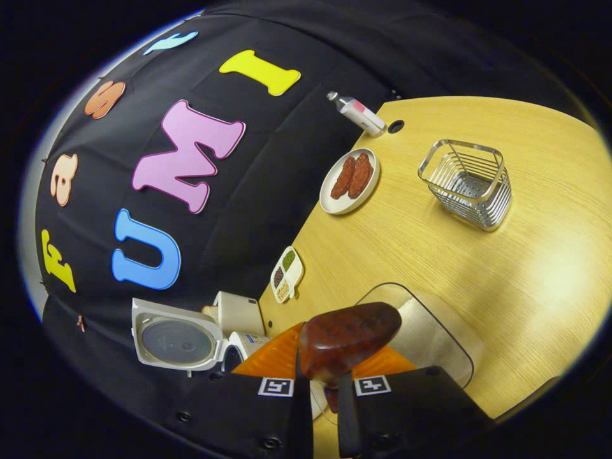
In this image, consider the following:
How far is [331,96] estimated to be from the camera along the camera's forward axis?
16.92 inches

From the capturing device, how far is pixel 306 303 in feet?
1.64

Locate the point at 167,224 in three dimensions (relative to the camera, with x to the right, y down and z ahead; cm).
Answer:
(-50.3, -2.5, 61.4)

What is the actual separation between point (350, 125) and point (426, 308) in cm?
75.8

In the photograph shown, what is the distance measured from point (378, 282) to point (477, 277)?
183 millimetres

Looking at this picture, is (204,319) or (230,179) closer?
(204,319)

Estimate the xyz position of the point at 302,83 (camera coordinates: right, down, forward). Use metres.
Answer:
(-0.028, -0.625, 0.584)

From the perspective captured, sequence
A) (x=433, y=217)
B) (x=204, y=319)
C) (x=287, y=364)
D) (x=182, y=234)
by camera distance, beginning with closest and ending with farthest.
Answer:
(x=287, y=364)
(x=433, y=217)
(x=204, y=319)
(x=182, y=234)

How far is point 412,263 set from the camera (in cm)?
30.0

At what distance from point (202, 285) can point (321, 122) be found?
33.58 inches

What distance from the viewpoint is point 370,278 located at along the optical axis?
0.37 meters

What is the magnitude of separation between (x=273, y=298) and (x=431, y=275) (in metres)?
0.54

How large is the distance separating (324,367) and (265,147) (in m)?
0.70

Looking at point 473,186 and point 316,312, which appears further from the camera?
point 316,312

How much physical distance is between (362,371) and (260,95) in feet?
2.65

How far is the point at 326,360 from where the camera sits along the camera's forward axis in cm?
7.2

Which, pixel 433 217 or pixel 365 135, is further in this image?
pixel 365 135

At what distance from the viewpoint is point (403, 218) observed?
0.35 m

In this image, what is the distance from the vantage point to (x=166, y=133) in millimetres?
504

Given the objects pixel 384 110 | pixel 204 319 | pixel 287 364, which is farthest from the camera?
pixel 384 110

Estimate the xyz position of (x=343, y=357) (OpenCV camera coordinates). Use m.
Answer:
(0.015, 0.064, 0.072)

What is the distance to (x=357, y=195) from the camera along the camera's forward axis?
48.4cm

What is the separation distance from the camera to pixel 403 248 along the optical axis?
1.079 feet
